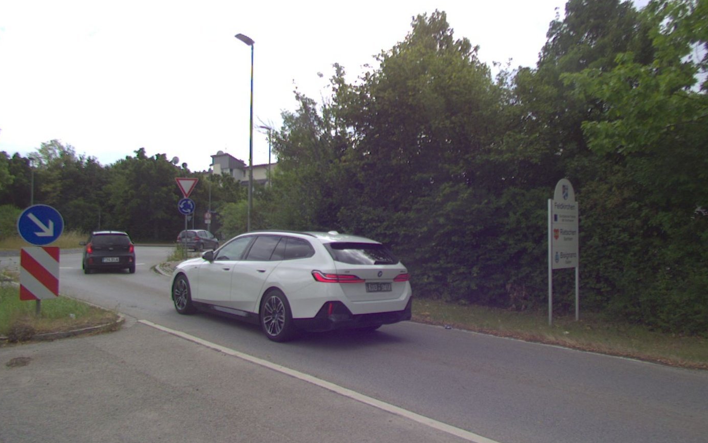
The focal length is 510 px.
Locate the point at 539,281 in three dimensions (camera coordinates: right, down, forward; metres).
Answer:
(3.98, 1.25, 10.88)

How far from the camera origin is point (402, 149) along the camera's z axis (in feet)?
40.6

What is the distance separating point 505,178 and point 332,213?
14.7ft

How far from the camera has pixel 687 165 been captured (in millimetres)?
8175

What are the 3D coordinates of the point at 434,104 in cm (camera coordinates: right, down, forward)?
(178, -250, 1120)

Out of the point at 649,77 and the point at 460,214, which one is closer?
the point at 649,77

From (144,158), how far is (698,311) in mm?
50969

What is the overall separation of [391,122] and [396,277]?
578cm

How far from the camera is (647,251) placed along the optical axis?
9.35 meters

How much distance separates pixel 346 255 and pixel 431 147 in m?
5.88

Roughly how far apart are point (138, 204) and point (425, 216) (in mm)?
47175

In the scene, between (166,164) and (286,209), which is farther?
(166,164)

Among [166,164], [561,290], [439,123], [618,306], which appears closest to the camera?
[618,306]

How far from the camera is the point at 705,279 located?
27.1 ft

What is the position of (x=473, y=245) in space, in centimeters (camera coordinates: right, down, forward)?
(255, 50, 1091)

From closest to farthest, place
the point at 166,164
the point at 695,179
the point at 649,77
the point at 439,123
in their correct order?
the point at 649,77 < the point at 695,179 < the point at 439,123 < the point at 166,164

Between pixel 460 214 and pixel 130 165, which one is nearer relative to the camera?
pixel 460 214

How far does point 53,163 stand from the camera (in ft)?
182

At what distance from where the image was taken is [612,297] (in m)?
9.78

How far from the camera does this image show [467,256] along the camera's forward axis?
36.3 ft

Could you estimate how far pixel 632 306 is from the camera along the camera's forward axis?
9.27 m

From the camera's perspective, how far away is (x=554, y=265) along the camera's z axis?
28.7 ft

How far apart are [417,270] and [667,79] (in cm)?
456
